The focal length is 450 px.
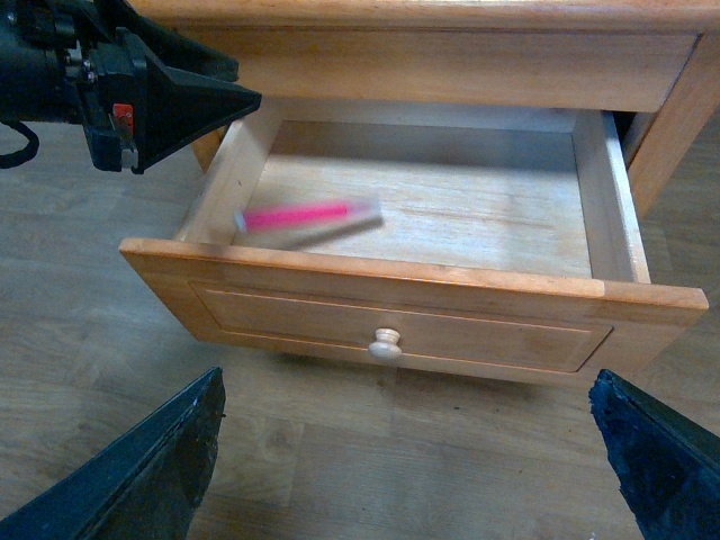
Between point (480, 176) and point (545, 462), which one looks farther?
point (545, 462)

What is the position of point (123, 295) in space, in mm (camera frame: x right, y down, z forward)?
(-401, 33, 752)

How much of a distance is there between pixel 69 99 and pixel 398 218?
0.285m

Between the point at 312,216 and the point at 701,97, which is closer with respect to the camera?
the point at 701,97

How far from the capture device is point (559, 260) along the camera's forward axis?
39.5 cm

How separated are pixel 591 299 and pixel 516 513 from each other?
16.34 inches

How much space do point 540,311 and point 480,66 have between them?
183 millimetres

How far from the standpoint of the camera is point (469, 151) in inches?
18.70

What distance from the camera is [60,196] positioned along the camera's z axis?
2.901 ft

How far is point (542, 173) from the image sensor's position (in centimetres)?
45.2

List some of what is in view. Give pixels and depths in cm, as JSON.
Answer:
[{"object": "open drawer", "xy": [406, 327], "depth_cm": 31.9}]

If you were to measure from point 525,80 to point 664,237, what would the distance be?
0.569 meters

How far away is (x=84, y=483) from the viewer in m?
0.065

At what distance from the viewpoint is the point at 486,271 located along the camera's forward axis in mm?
265

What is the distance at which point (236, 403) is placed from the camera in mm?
640

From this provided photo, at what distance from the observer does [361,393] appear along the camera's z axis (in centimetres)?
64.0

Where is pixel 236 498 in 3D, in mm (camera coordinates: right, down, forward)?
(-160, 288, 573)

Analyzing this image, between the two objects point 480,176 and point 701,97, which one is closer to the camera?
point 701,97
